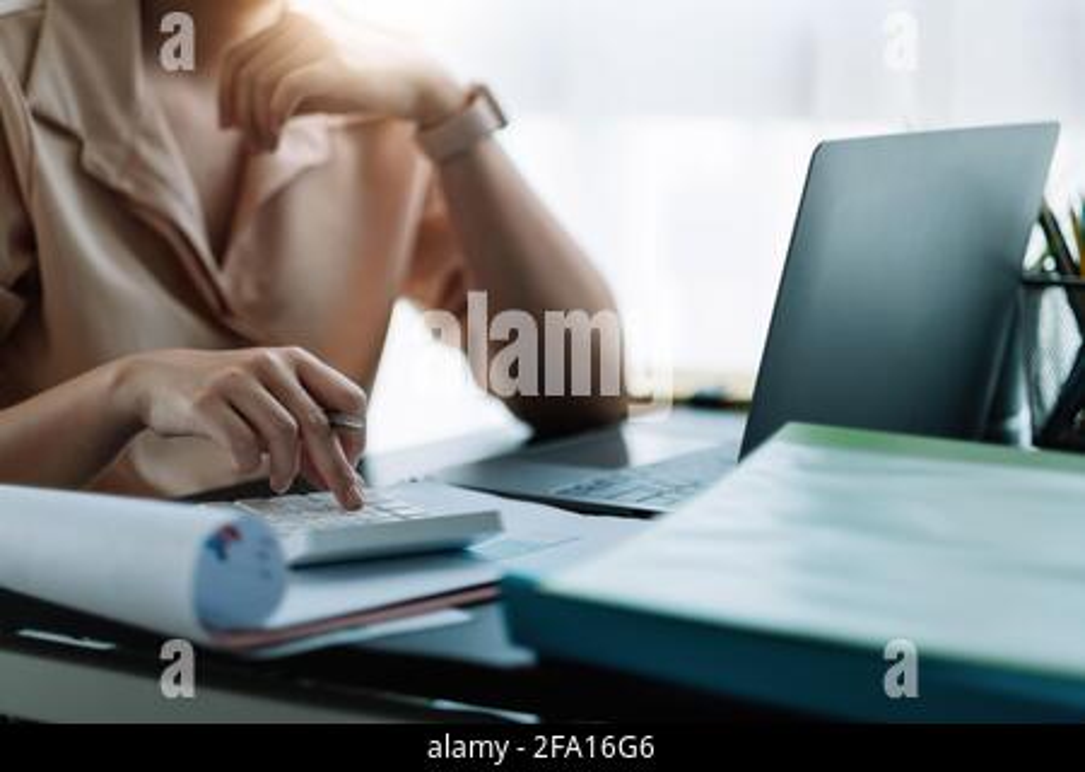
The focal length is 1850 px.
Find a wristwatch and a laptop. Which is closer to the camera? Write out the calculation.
Wristwatch: at (464, 126), depth ≈ 128.9 cm
Laptop: at (842, 322), depth ≈ 95.1 cm
Depths: 95.1 < 128.9
Answer: laptop
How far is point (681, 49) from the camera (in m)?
1.462
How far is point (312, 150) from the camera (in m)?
1.321
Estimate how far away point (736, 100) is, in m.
1.451
